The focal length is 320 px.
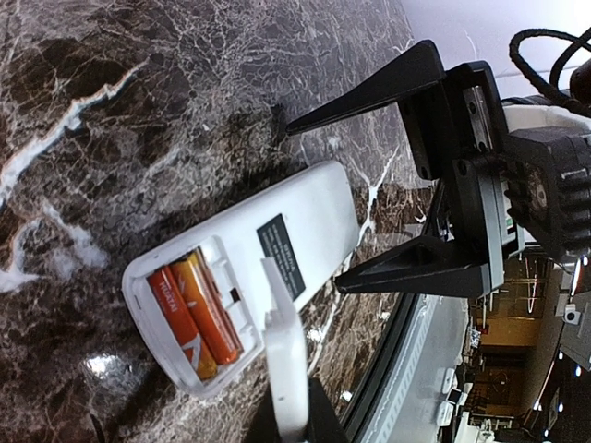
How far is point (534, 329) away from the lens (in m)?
3.42

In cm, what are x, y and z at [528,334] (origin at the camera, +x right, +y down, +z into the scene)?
(348.6, 161.8, 346.8)

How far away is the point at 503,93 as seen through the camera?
0.51 metres

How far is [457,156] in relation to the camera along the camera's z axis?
148mm

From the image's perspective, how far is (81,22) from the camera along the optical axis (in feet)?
0.25

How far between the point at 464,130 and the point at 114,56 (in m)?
0.16

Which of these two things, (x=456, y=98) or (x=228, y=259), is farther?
(x=456, y=98)

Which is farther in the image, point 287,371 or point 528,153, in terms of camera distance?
point 528,153

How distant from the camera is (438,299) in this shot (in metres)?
0.44

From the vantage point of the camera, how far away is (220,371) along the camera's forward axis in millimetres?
103

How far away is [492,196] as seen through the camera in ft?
0.42

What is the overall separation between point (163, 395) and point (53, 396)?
0.136 feet

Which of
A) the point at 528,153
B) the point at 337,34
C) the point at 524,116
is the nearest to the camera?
the point at 528,153

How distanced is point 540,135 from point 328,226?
10.4 centimetres

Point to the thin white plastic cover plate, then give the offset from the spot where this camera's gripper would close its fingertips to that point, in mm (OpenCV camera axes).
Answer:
[284,346], offset (-3, -31, -37)

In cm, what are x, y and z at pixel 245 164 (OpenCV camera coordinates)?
(-1.9, -2.6, 13.8)

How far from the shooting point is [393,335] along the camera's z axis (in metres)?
0.28
